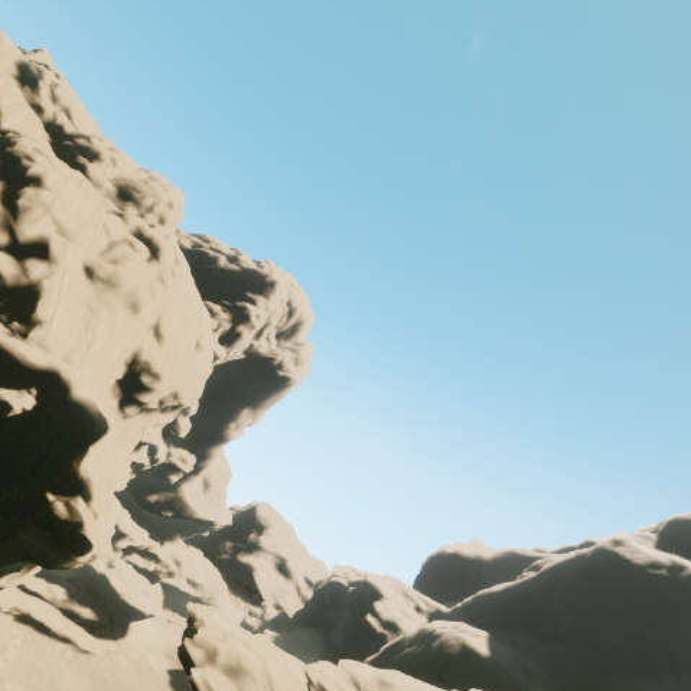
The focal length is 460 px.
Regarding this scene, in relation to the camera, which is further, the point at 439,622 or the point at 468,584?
the point at 468,584

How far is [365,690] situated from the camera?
22055 mm

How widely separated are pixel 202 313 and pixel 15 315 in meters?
16.6

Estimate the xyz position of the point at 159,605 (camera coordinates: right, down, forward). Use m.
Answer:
(-24.92, 33.99, 61.59)

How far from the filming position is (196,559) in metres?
74.5

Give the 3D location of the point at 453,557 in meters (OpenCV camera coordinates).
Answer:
(16.96, 33.93, 78.88)

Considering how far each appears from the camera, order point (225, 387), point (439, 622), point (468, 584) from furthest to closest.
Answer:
point (468, 584) > point (225, 387) > point (439, 622)

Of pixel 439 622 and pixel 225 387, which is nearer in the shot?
pixel 439 622

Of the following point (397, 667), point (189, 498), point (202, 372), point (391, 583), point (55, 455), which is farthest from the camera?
point (189, 498)

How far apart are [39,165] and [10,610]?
39.5 metres

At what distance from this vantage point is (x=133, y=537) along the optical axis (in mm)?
56629

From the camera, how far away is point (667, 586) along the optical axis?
47154mm

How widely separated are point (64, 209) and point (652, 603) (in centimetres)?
5906

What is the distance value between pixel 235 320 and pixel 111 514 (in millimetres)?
27863

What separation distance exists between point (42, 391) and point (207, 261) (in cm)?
3645

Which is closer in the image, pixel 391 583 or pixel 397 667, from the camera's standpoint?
pixel 397 667

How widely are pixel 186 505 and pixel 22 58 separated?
58443mm

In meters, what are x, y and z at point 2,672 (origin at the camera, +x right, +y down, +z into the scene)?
(-27.27, 25.69, 36.20)

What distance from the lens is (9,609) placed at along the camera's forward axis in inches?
1630

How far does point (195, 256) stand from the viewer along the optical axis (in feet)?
177

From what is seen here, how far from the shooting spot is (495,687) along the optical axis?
40.9 m

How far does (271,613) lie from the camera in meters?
61.6

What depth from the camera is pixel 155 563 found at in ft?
208
